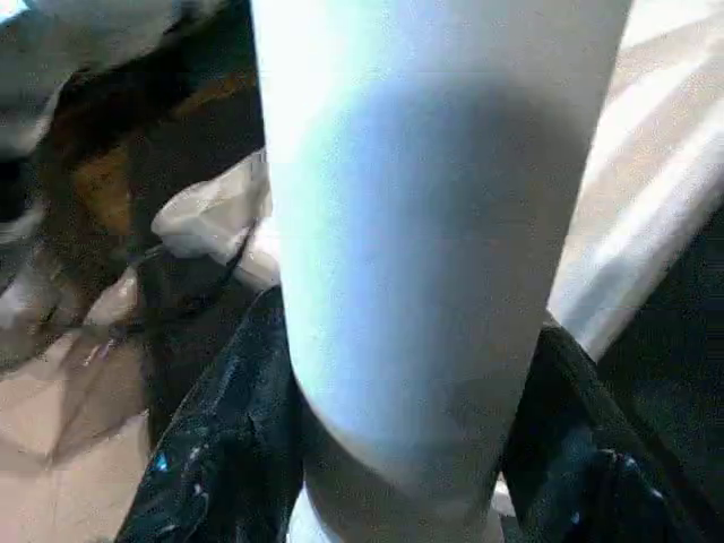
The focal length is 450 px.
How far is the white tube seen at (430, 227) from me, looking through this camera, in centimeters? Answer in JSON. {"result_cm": 4.9}
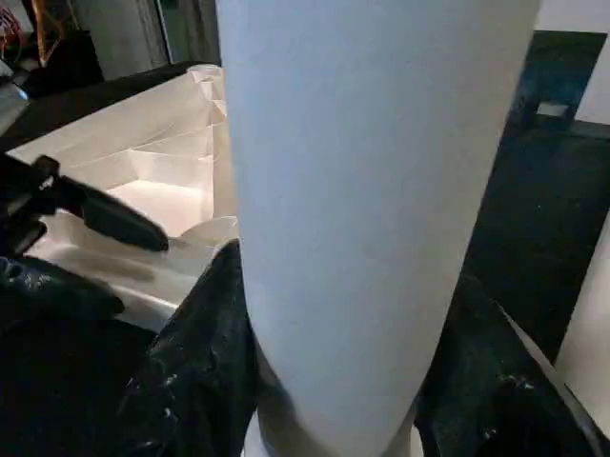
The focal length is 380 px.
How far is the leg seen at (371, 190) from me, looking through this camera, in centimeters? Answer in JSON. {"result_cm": 4.9}
